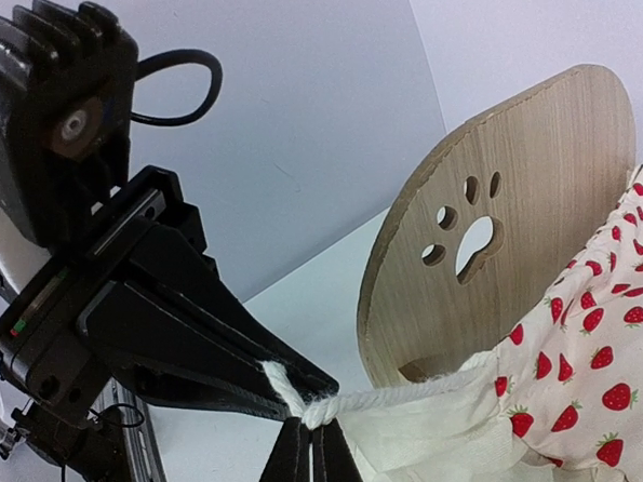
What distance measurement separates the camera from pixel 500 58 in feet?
1.694

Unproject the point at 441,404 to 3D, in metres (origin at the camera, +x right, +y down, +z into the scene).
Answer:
(0.055, 0.075, 0.154)

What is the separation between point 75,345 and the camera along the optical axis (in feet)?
0.309

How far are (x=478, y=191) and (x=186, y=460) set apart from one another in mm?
418

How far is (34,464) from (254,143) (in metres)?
0.641

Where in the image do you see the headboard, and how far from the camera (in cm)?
(518,199), 23.9 cm

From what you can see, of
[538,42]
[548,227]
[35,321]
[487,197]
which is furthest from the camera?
[538,42]

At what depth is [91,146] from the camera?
7.5cm

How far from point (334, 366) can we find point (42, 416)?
0.342 meters

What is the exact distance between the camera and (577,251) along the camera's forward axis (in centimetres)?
31.2

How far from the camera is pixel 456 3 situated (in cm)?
51.6

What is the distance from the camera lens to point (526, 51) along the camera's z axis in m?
0.465

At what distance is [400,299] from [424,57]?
0.602 meters

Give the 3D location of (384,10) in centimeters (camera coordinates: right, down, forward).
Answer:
(11.4, -41.5, 57.5)

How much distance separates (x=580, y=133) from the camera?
251 mm

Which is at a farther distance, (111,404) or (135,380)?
(111,404)

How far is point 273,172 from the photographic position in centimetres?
57.8

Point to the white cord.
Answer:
(393, 396)

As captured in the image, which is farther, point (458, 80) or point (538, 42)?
point (458, 80)
